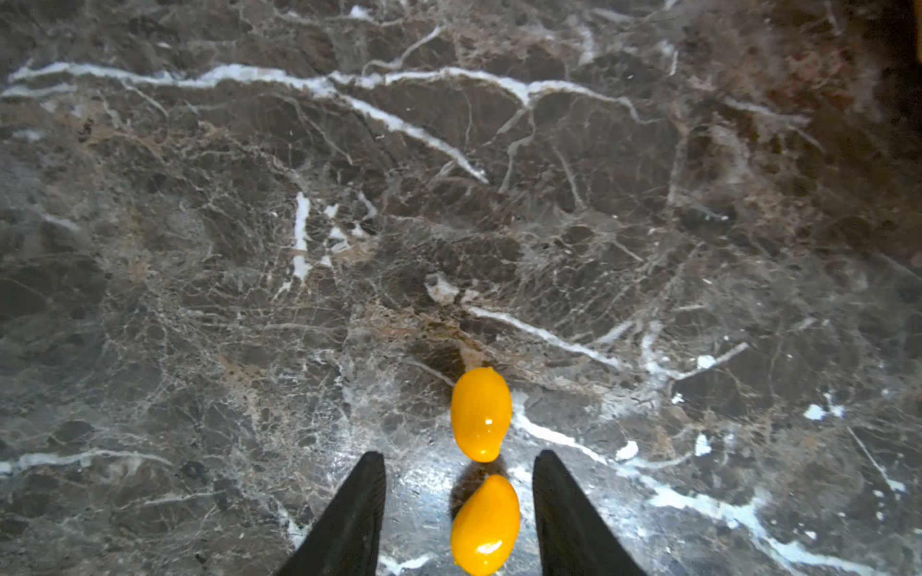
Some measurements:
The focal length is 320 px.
Question: Are the fingertips left or right of the yellow oval fruit seen at (x=481, y=399) from this viewpoint?
Answer: left

Question: vertically in the picture, does the small oval yellow-orange fruit seen at (x=484, y=529) go down or up to reach the yellow oval fruit seen at (x=481, y=399)?
Answer: up

Question: Is the small oval yellow-orange fruit seen at (x=484, y=529) to the right of the tool center point of the end effector?
Answer: yes

